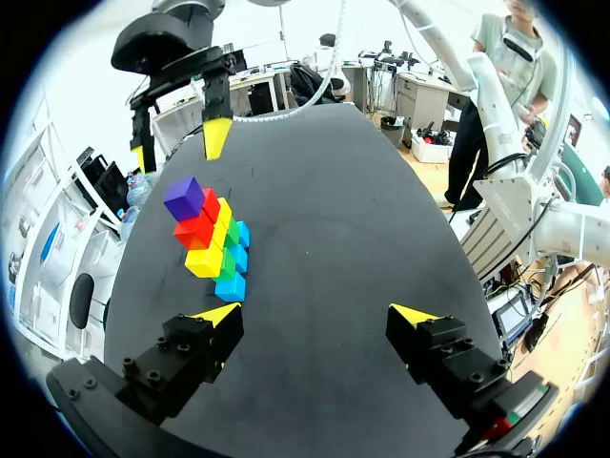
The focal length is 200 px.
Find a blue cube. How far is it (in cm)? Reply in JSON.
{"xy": [238, 252], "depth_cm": 25.4}
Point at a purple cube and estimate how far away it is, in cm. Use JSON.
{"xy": [183, 200], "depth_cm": 15.8}
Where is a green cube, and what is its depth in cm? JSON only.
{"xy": [227, 269], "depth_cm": 21.8}
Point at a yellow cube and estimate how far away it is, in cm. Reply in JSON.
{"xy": [204, 262], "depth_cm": 18.0}
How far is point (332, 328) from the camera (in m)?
0.214
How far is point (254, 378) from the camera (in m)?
0.181
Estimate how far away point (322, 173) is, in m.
0.386
